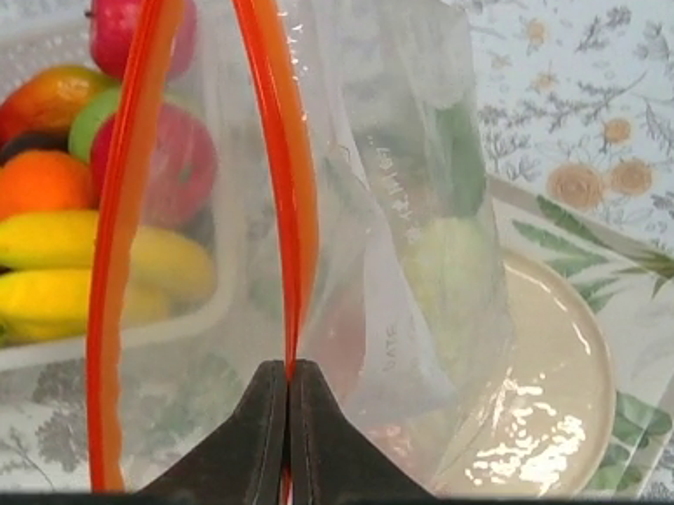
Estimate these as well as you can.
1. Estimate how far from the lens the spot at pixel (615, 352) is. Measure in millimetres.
About 475 millimetres.
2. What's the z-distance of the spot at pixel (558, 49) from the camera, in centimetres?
Depth: 55.9 centimetres.
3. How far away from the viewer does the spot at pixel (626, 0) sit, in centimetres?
Its depth is about 56.4 centimetres.
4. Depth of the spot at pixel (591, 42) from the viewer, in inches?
Around 21.9 inches.
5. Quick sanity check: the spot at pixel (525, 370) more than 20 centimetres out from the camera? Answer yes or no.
yes
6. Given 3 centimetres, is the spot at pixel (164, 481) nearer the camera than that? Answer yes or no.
no
